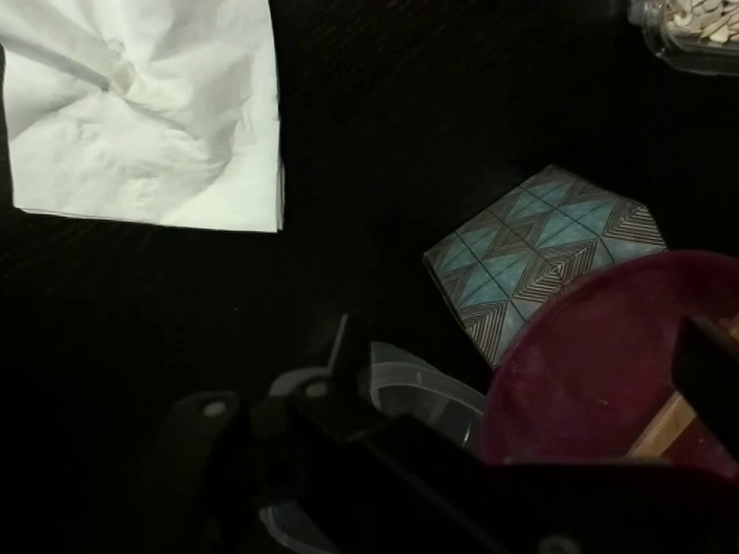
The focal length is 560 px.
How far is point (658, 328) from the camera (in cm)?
30.7
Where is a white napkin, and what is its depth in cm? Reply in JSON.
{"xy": [141, 85], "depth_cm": 32.9}
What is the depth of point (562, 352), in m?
0.303
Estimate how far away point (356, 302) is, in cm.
41.8
